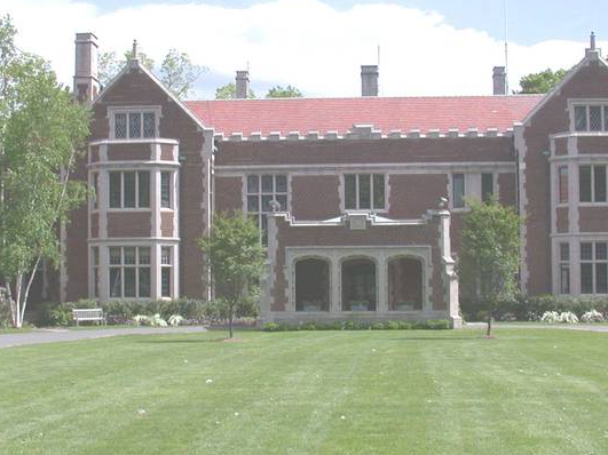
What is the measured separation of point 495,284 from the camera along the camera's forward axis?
31.9m

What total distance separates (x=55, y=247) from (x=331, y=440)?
107ft

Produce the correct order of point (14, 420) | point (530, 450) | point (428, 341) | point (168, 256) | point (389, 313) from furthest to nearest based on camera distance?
point (168, 256) → point (389, 313) → point (428, 341) → point (14, 420) → point (530, 450)

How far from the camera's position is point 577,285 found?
142 feet

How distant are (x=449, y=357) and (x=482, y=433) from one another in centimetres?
1010

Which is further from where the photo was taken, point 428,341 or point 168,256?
point 168,256

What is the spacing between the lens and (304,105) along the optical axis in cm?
5052

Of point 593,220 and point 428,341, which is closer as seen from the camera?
point 428,341

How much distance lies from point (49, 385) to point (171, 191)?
28244mm

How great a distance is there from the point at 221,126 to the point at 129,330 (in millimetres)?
13602

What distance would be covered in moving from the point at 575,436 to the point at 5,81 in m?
35.6

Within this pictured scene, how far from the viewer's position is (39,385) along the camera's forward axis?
17.4 metres

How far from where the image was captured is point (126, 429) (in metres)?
12.9

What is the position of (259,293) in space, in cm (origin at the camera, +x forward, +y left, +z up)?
(3675, 144, -212)

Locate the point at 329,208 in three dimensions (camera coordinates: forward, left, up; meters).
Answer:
(46.76, -1.04, 0.78)

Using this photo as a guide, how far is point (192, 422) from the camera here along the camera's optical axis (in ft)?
43.8

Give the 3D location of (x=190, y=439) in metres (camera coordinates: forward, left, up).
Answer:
(12.18, 1.20, -2.25)

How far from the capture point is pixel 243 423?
1323cm

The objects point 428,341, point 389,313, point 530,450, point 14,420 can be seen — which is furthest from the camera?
point 389,313

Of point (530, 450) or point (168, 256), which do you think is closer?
point (530, 450)

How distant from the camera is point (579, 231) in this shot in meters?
43.4

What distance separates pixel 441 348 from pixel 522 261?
66.3ft

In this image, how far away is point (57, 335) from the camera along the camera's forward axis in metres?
35.4
